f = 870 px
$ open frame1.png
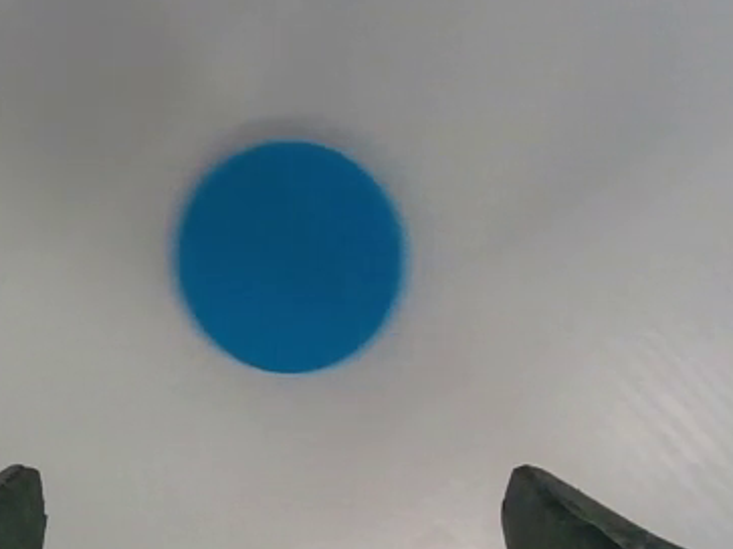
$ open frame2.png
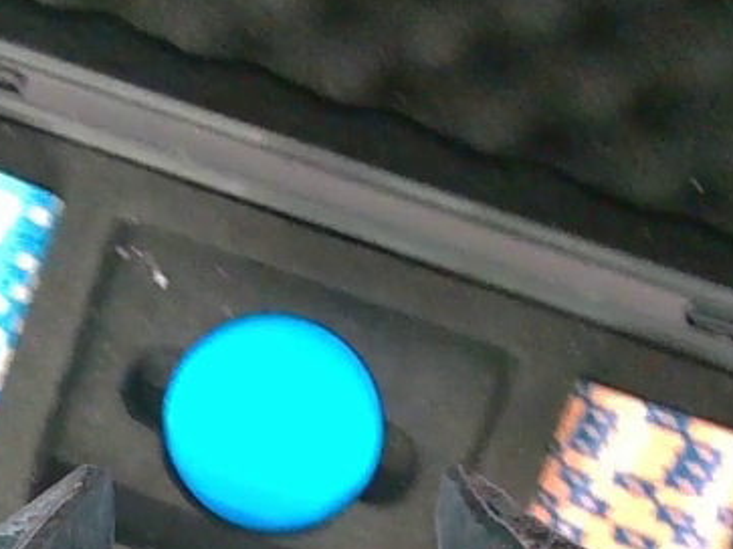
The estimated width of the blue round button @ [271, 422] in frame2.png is 5.1 centimetres.
